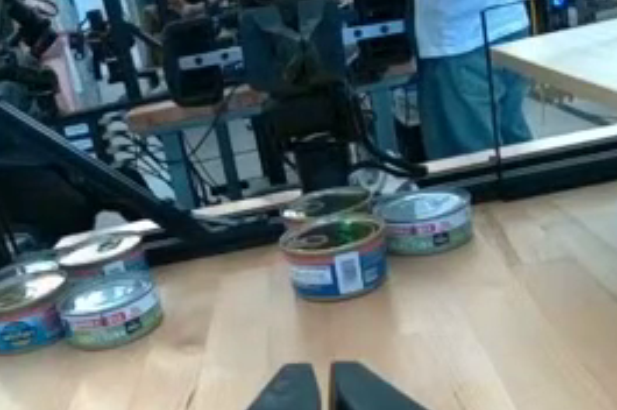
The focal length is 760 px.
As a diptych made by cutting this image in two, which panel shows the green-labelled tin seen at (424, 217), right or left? Right.
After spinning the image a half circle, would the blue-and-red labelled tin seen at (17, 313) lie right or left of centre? Right.
